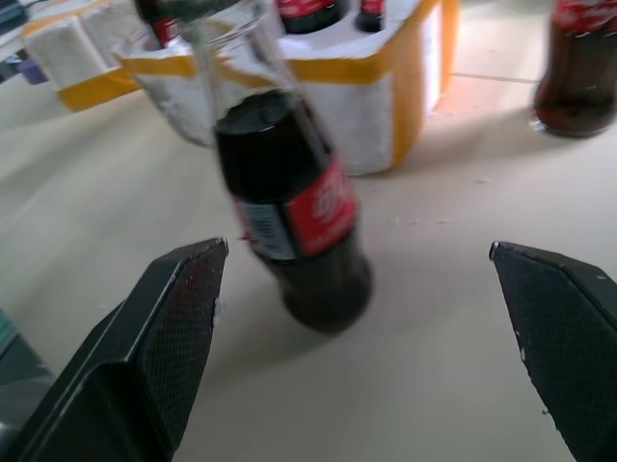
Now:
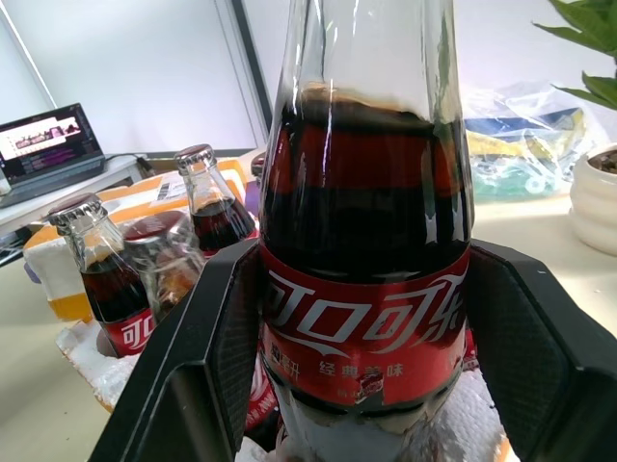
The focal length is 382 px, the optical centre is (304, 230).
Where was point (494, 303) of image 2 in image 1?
on the gripper
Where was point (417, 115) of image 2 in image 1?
out of view
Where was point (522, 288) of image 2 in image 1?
on the gripper
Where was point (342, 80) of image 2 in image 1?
out of view
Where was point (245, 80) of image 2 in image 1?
out of view
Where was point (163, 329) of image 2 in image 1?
on the gripper
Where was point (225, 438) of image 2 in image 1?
on the gripper
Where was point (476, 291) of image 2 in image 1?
out of view
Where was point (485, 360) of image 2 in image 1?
on the gripper
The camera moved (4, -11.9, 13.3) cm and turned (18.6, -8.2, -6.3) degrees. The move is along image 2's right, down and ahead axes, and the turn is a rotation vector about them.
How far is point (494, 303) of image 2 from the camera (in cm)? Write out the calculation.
In image 1: it moves with the camera, so can't triangulate
Estimated depth ≈ 7.6 cm
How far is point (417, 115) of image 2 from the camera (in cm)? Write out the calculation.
In image 1: out of view, so can't triangulate
Estimated depth ≈ 7.0 cm
